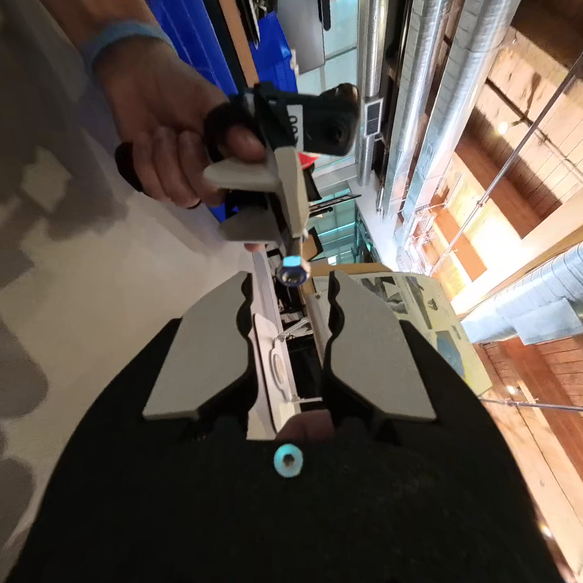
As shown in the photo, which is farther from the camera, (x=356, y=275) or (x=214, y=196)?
(x=356, y=275)

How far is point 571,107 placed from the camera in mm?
2204

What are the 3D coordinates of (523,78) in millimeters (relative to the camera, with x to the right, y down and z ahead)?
(2391, -2188, 2516)

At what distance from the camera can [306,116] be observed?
221mm

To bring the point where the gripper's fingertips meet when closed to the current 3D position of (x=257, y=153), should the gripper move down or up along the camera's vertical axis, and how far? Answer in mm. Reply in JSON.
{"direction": "up", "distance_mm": 76}

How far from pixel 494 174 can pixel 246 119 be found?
4.20 m

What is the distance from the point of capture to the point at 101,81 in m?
0.18

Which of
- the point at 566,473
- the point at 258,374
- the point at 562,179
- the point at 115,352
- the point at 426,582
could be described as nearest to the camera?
the point at 426,582

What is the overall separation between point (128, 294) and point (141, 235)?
67 millimetres

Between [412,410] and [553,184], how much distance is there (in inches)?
152.13

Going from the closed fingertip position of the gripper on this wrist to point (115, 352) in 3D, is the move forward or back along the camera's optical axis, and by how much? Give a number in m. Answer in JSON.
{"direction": "forward", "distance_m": 0.023}

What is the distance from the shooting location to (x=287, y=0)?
2.76m

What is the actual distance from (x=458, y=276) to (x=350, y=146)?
551.9 centimetres

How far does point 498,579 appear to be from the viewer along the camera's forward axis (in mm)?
36

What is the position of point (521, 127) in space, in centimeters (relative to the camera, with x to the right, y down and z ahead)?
(253.1, -179.7, 268.8)

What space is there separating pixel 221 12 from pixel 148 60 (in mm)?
520

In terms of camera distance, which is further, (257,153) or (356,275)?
(356,275)

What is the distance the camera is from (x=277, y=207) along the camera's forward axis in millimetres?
184

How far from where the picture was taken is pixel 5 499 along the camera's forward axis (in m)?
0.10

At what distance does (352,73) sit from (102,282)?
645.5 cm

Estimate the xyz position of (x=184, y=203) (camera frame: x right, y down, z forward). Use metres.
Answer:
(-0.085, -0.069, 0.194)

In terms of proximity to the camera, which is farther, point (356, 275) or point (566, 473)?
point (566, 473)

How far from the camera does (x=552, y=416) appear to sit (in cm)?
314.5

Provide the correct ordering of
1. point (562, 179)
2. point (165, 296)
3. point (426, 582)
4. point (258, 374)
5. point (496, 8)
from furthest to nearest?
point (562, 179), point (496, 8), point (258, 374), point (165, 296), point (426, 582)

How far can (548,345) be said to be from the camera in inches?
127.02

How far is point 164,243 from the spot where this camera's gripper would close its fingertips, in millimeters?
184

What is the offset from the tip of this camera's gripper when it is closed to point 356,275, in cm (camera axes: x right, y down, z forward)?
(13.8, -2.4, 37.2)
